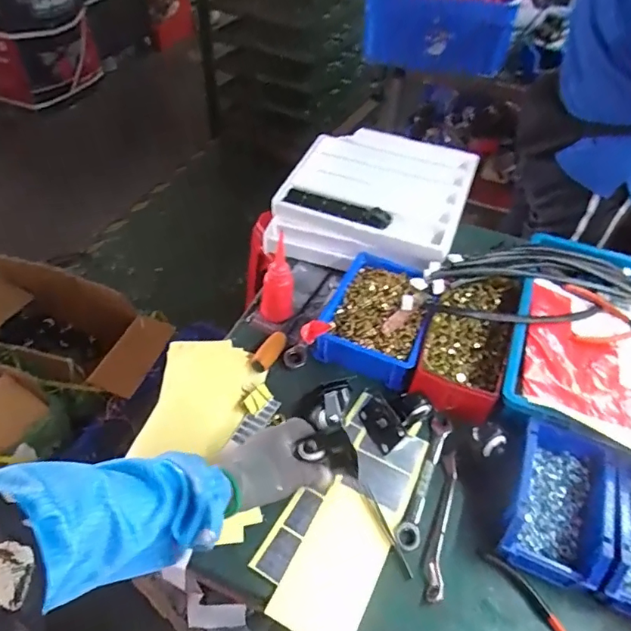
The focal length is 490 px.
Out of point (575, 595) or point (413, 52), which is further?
point (413, 52)

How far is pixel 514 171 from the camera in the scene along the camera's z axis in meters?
1.93

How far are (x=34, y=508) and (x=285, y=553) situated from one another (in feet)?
0.98

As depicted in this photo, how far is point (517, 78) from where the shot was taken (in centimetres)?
152.9

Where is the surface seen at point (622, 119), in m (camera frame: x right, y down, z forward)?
(0.599, -0.382, 0.961)

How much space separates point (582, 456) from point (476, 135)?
169.5 centimetres

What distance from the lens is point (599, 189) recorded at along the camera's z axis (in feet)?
3.31

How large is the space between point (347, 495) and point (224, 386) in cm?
22.1

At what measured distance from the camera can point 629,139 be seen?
966 mm

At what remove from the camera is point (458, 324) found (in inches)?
30.41

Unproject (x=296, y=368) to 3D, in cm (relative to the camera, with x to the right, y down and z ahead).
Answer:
(-2.7, 7.8, 72.0)

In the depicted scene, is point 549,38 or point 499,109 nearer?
point 549,38

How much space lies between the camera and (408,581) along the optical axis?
0.54 m

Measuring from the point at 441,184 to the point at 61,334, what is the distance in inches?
53.59

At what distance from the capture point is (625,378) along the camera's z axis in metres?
0.69

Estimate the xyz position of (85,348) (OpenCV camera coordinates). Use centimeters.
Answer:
(-78.2, 11.2, 167.7)

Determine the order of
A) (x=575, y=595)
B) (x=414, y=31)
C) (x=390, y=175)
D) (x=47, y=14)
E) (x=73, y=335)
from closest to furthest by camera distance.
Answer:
(x=575, y=595), (x=390, y=175), (x=414, y=31), (x=73, y=335), (x=47, y=14)

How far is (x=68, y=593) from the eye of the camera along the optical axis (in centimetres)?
38.2

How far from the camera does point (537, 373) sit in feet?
2.17

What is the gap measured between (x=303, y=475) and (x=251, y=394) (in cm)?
17.0

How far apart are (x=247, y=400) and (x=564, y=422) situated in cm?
40.2

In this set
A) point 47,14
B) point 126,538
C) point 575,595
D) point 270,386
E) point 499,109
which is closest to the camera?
point 126,538
